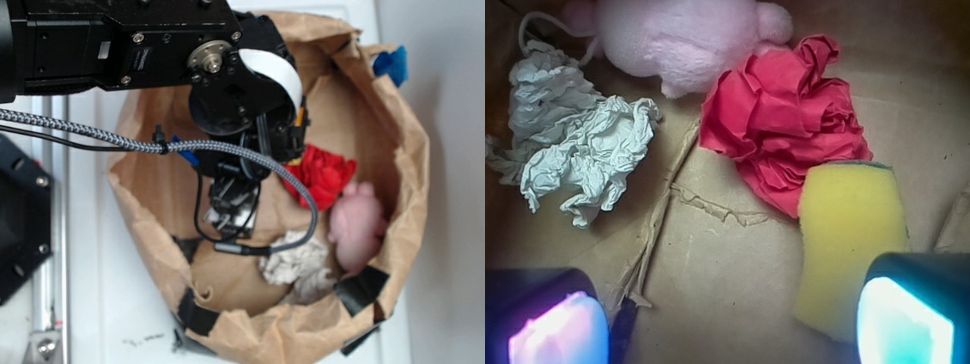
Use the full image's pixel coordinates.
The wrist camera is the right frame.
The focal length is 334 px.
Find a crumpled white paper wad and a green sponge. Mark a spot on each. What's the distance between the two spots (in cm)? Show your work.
Crumpled white paper wad: at (576, 139), depth ≈ 12.5 cm
Green sponge: at (848, 236), depth ≈ 9.3 cm
Offset across the image ≈ 9.5 cm
Depth offset = 12.5 - 9.3 = 3.2 cm
Straight-line distance = √(offset across the image² + depth offset²) = √(9.5² + 3.2²) = 10.0 cm
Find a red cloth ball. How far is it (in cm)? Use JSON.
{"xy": [786, 122], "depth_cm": 10.2}
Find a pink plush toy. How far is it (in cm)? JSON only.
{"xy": [680, 26], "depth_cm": 11.7}
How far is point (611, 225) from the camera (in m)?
0.14
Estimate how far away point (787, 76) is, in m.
0.10
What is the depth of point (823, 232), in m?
0.10
